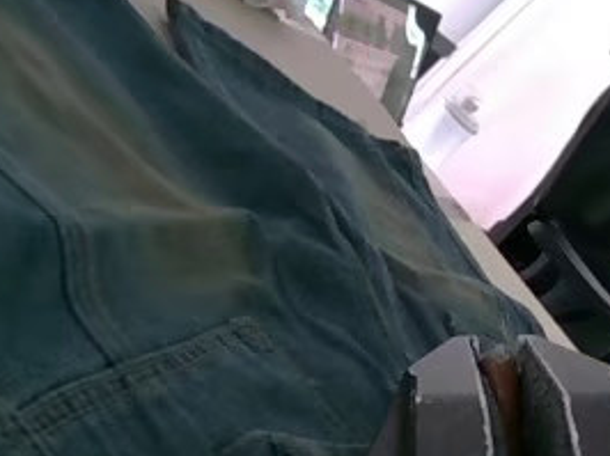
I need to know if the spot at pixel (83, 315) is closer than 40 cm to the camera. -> yep
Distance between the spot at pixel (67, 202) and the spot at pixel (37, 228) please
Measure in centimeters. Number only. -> 3.0
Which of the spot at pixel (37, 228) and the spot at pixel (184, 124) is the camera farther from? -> spot at pixel (184, 124)
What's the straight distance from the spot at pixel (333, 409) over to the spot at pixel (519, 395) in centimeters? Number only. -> 27.2
